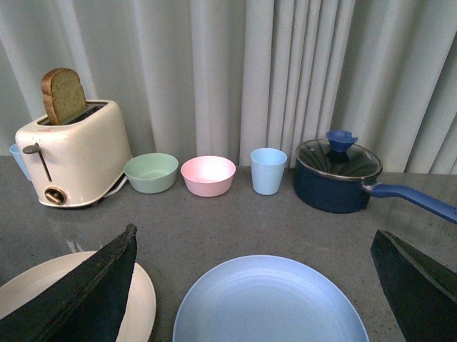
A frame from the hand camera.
Question: To center the cream-beige plate at x=28, y=281 on the gripper's axis, what sideways and vertical motion is required? Answer in centimetres.
Answer: left by 28.1 and down by 25.0

Question: In the tool frame, where vertically is the light blue plate at x=268, y=307 compared with the gripper's line of pointing? Answer in centimetres.
Answer: down by 27.1

Question: Along the gripper's pointing direction, would the light blue plate at x=268, y=307 lie beyond a 30 cm advance?
Answer: No

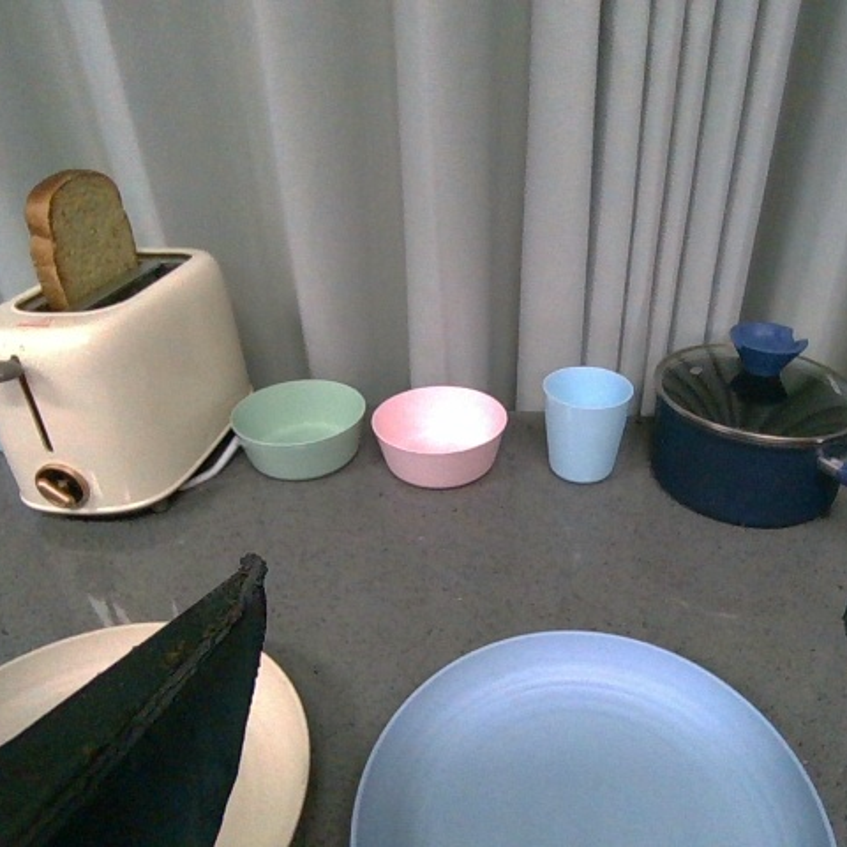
Question: To center the light blue plate at x=592, y=750 on the gripper's axis, what sideways and vertical motion is required? Answer in centimetres.
Answer: right by 4.5 and down by 27.1

Question: Along the gripper's pointing direction, would the light blue plate at x=592, y=750 lie beyond a 35 cm advance?
Answer: No

